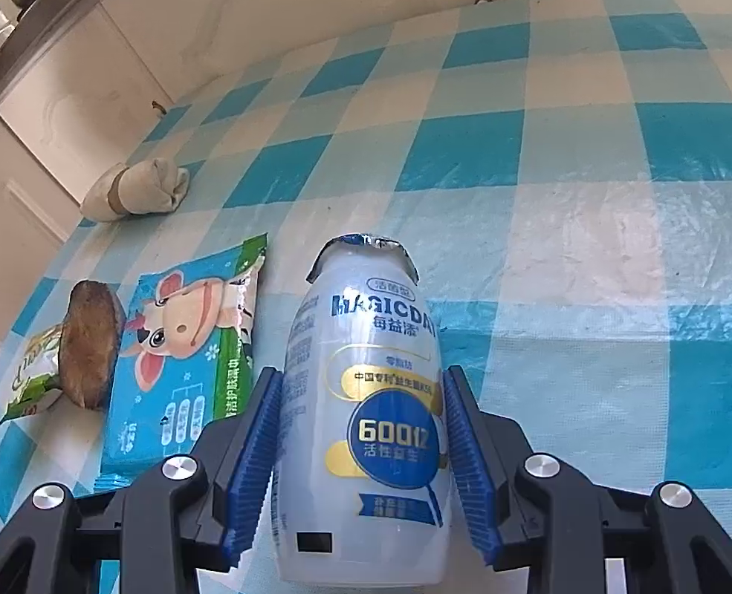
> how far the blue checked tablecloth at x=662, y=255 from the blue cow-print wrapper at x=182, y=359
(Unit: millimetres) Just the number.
182
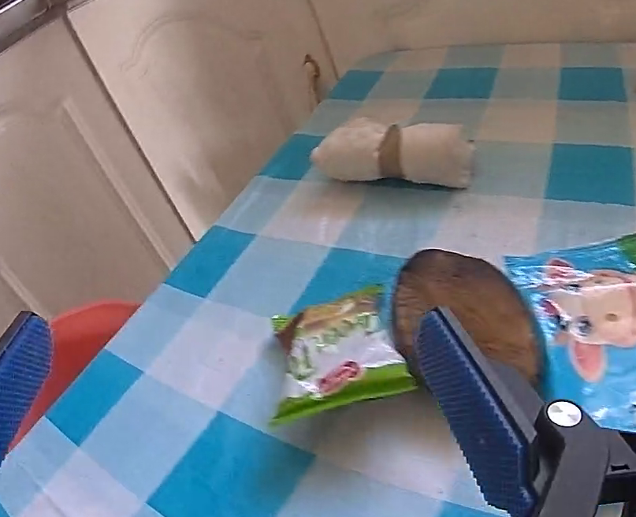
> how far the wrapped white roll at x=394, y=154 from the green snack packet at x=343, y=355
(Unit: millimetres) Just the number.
136
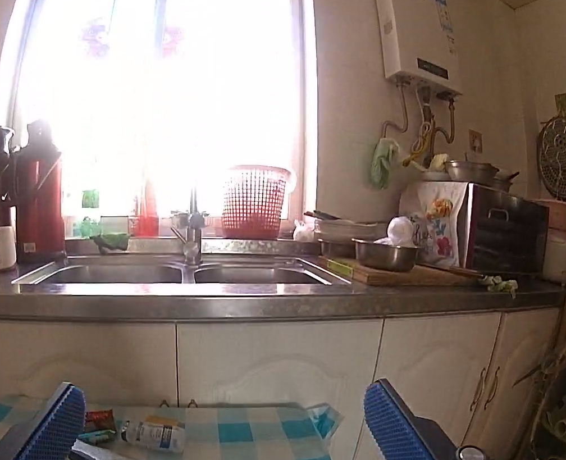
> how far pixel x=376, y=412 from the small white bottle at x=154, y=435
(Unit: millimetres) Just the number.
437
